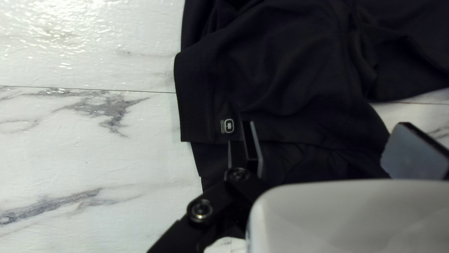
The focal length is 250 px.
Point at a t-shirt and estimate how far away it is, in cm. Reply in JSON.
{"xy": [290, 70], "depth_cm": 24.8}
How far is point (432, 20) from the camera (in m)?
0.285
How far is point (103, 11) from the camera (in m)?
0.249
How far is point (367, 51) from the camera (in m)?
0.270
